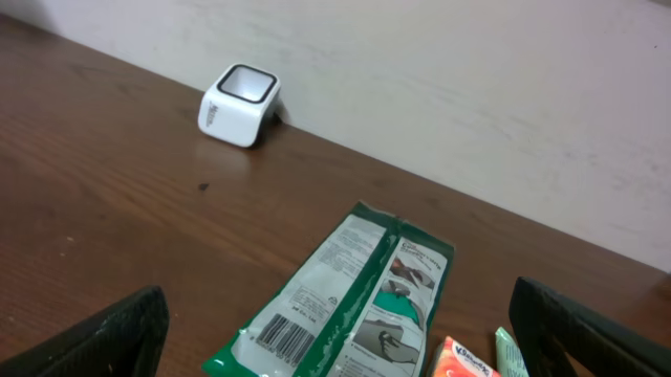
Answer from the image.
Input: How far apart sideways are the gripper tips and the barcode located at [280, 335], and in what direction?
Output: From here, 4 cm left.
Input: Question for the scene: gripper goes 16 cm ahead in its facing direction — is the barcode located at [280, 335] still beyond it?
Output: no
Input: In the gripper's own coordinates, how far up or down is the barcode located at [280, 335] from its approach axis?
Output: It's 14 cm down in the gripper's frame.
